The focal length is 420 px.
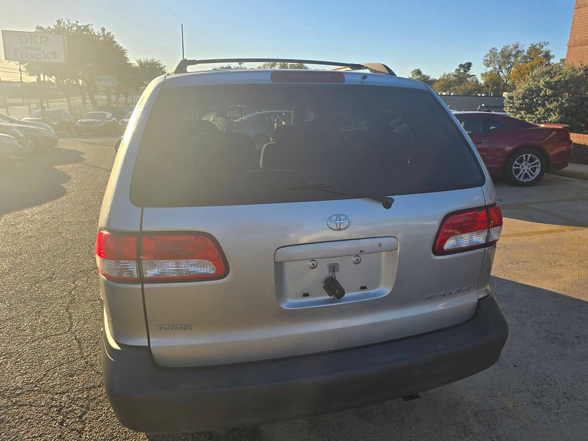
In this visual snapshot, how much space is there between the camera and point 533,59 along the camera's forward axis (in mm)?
70143

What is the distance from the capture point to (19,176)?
10.5 meters

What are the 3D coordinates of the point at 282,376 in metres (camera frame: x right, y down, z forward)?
(-0.04, 0.64, 1.76)

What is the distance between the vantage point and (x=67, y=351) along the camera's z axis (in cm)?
311

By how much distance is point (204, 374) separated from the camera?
5.72 feet

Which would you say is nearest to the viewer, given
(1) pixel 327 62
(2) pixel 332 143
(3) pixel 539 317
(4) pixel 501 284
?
(2) pixel 332 143

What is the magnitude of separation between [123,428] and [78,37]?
2041 inches

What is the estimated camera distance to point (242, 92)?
2031 mm

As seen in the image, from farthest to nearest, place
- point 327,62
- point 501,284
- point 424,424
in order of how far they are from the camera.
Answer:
point 501,284 > point 327,62 > point 424,424

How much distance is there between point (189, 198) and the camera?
1705 millimetres

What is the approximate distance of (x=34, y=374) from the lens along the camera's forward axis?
2.85m

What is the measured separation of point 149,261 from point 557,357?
9.45 ft

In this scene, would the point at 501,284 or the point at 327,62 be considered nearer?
the point at 327,62

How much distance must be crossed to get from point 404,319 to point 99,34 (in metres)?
54.4

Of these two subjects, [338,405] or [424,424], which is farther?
[424,424]

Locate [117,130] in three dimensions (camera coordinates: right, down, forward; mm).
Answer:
(-12193, -6221, 29398)

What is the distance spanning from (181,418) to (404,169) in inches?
57.3

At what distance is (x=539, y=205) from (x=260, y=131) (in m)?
5.94

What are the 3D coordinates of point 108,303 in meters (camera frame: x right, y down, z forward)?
(-0.77, 0.34, 1.78)

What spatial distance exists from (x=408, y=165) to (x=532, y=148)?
8178 millimetres

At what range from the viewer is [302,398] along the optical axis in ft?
5.80

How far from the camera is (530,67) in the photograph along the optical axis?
2362 inches

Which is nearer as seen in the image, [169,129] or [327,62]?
[169,129]
